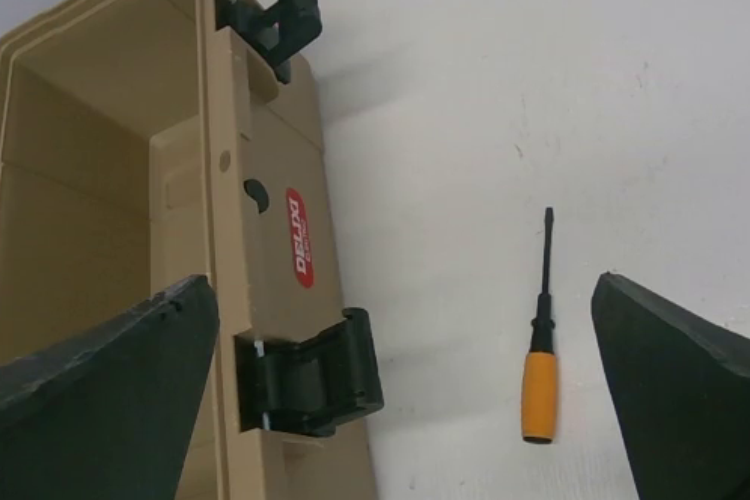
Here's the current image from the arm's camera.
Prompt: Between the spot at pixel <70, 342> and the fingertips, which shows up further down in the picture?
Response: The spot at pixel <70, 342> is further down in the picture.

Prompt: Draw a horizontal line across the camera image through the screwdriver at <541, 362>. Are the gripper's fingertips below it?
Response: No.

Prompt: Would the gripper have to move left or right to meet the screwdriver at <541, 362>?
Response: Right, as far as I can tell.

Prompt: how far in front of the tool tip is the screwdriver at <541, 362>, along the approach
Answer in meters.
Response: Roughly 0.105 meters.

